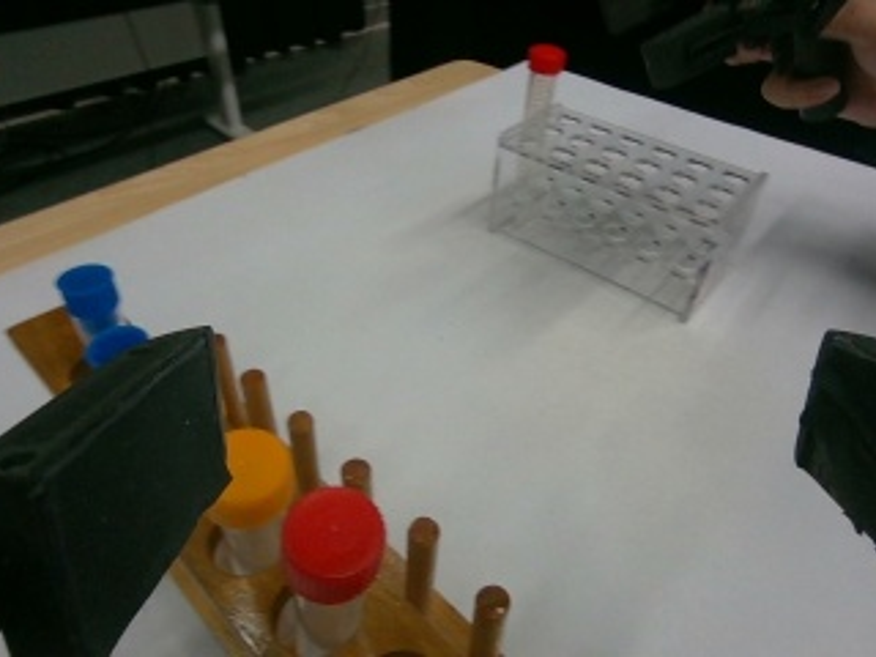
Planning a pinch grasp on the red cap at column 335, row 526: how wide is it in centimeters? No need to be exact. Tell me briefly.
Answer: Best guess: 2 centimeters.
